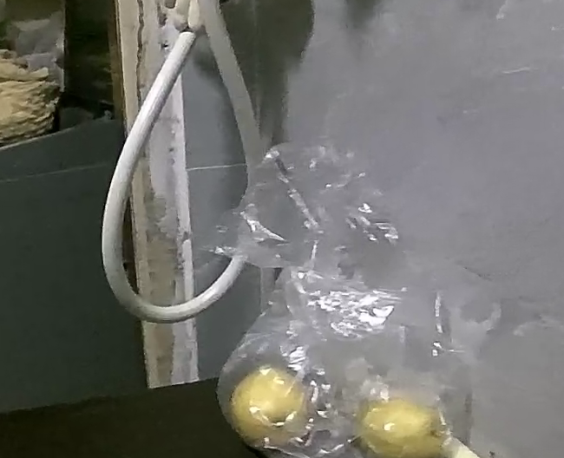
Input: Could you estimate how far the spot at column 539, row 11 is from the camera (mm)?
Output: roughly 338 millimetres
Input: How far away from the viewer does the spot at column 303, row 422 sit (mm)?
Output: roughly 435 millimetres
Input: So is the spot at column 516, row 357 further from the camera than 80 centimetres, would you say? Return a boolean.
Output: false
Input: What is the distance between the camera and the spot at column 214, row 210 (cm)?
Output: roughly 78.6 centimetres
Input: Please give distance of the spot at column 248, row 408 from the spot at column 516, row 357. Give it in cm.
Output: roughly 19.0 centimetres
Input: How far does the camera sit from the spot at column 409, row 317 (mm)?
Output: roughly 422 millimetres
